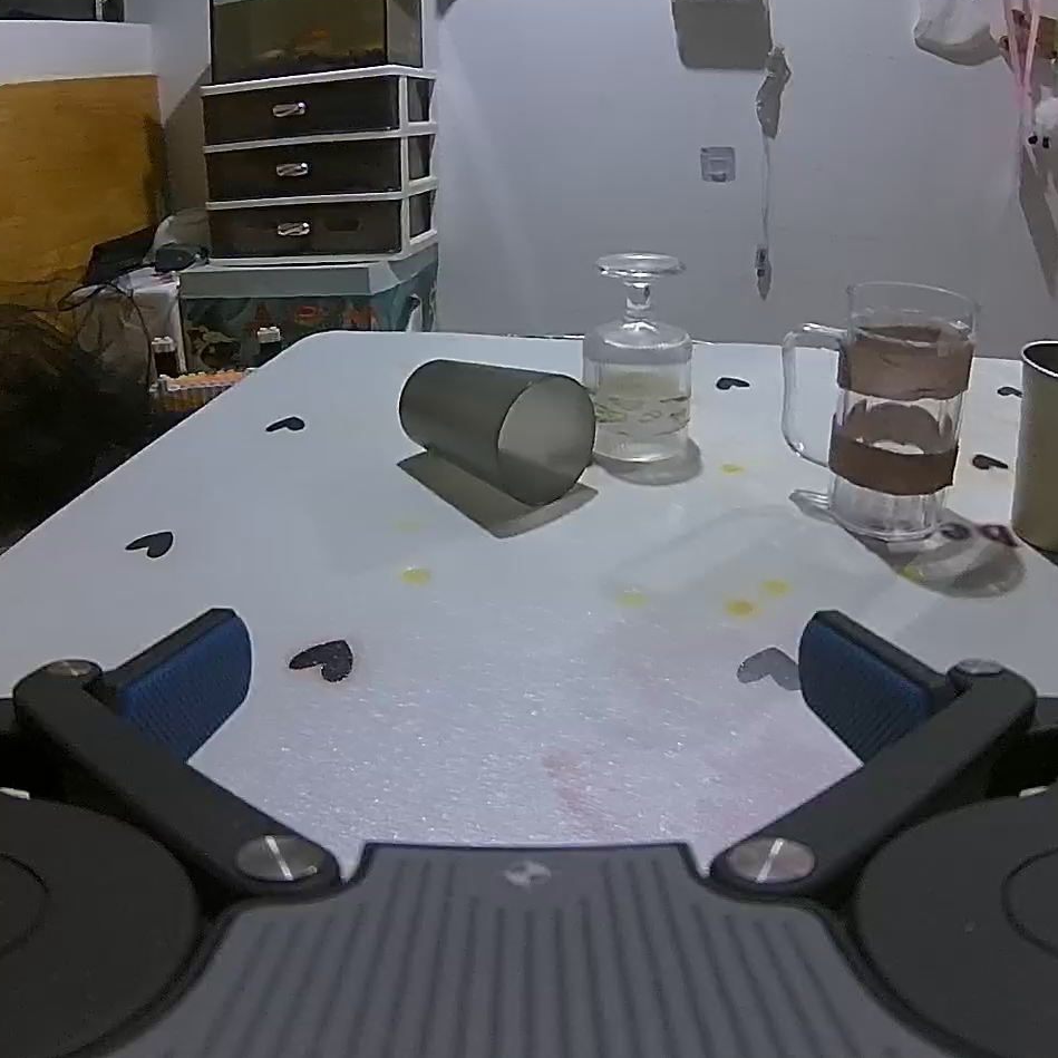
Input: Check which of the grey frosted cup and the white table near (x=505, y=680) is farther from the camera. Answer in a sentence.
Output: In this photo, of the grey frosted cup and the white table, the more distant one is the grey frosted cup.
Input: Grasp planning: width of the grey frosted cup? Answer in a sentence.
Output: The true width of the grey frosted cup is 6.7 cm.
